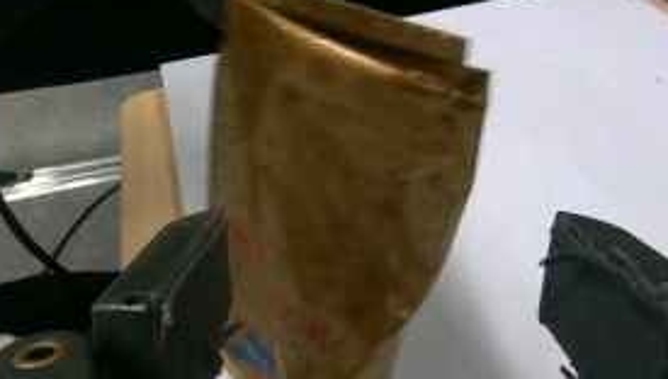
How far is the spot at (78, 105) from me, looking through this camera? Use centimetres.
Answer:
~157.3 cm.
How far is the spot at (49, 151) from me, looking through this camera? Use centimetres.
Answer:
~143.5 cm.
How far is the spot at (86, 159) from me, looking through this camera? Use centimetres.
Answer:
~140.5 cm.
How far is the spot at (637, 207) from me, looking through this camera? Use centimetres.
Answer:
~36.4 cm.
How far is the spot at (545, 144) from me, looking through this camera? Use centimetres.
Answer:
~41.4 cm.
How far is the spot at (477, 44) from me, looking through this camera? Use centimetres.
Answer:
~51.9 cm.
